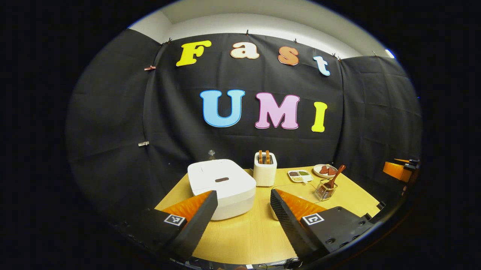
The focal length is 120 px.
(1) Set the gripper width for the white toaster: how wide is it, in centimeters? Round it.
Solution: Roughly 12 centimetres.
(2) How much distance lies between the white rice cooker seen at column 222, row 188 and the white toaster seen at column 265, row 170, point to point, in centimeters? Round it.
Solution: Roughly 30 centimetres.
